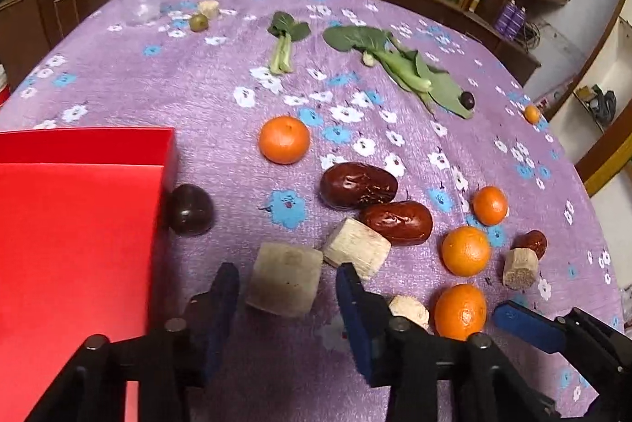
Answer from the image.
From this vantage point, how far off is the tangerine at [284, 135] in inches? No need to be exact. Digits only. 7
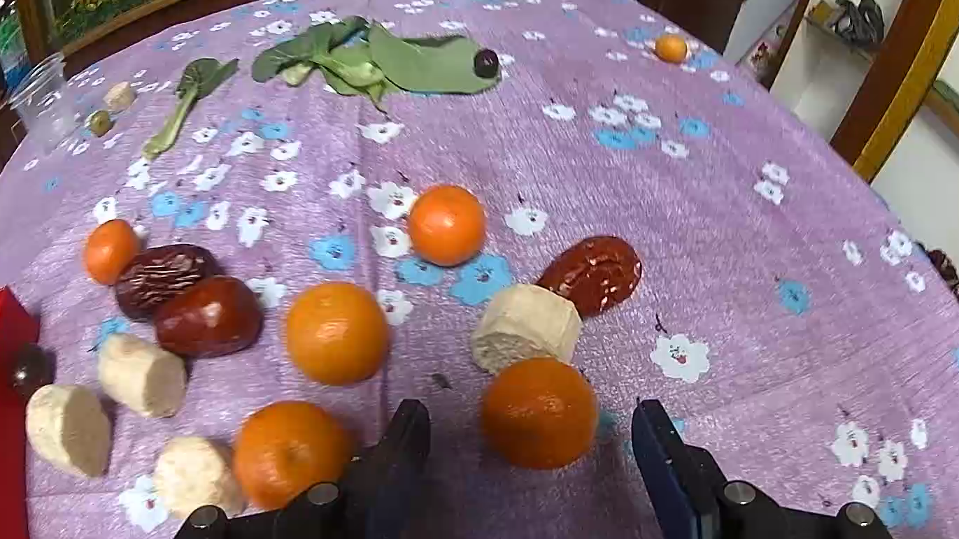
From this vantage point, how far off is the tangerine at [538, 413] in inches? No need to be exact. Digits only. 4
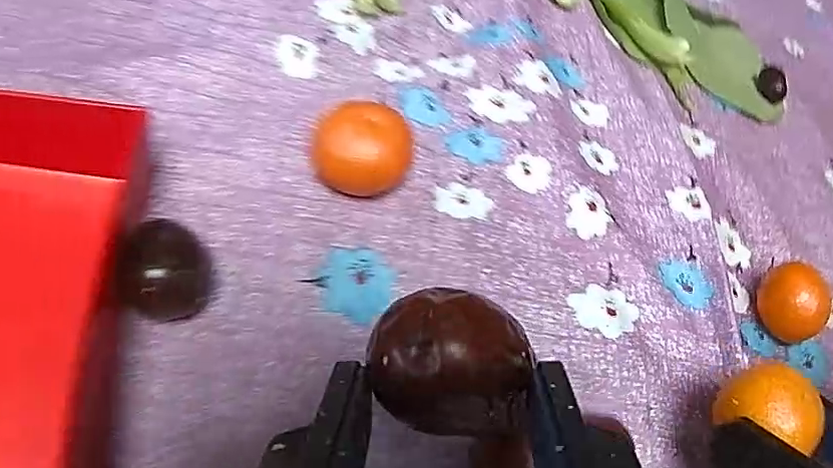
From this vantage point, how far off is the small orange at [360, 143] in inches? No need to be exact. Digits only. 8
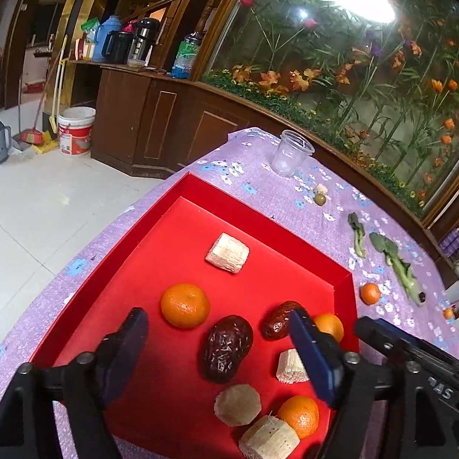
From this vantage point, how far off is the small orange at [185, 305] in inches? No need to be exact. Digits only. 6
